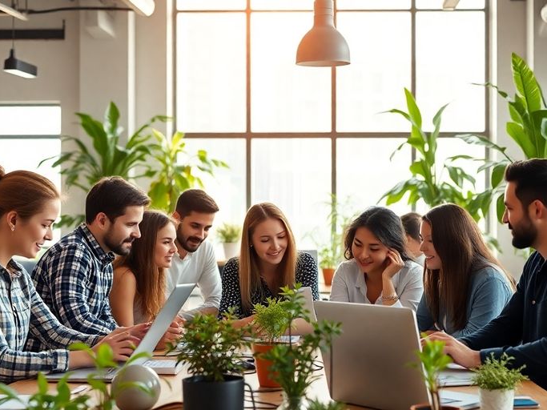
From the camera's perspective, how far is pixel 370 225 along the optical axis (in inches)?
141

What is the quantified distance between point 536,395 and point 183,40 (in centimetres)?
661

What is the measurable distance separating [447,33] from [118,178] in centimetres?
551

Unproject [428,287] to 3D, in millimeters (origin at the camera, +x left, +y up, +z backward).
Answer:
(-627, -335, -3360)

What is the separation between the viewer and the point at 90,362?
2421 millimetres

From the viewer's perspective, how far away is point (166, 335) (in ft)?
9.43

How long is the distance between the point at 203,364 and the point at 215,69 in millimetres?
6743

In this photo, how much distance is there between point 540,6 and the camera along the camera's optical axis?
24.1 ft

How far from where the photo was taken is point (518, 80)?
5706 mm

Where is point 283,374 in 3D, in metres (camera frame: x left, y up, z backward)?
(-0.02, -0.30, -1.48)

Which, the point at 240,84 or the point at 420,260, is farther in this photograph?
the point at 240,84

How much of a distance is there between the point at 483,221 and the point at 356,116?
157 centimetres

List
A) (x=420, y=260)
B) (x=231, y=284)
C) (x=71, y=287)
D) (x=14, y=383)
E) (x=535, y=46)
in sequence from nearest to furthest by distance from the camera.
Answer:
(x=14, y=383)
(x=71, y=287)
(x=231, y=284)
(x=420, y=260)
(x=535, y=46)

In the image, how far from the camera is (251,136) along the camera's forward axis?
26.7 ft

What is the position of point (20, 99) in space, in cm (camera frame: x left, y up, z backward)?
(250, 104, -831)

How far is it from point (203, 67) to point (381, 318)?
6.57m

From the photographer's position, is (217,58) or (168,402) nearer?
(168,402)

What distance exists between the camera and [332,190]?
811 centimetres

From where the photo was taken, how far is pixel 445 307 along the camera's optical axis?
10.7 ft

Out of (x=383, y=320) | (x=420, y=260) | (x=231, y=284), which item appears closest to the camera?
(x=383, y=320)

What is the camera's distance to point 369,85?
8106 mm

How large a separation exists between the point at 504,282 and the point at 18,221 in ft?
5.83

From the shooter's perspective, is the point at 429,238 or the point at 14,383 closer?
the point at 14,383
